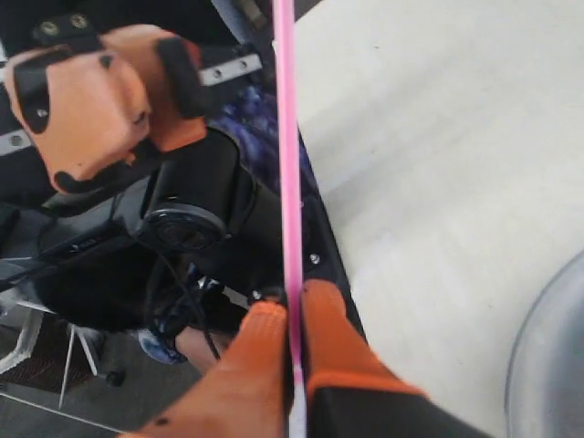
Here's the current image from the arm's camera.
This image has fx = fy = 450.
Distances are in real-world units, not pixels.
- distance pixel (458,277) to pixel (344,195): 0.16 m
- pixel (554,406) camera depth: 0.25 m
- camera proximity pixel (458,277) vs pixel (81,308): pixel (458,277)
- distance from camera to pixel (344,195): 0.47 m
